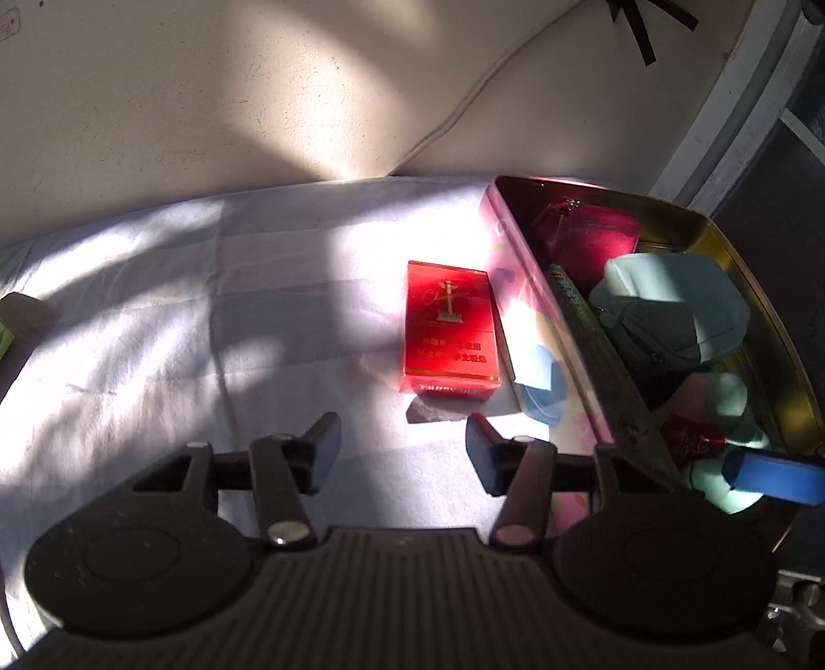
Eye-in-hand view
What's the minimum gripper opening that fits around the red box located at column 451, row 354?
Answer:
5 cm.
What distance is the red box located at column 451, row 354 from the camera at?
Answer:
21 cm.
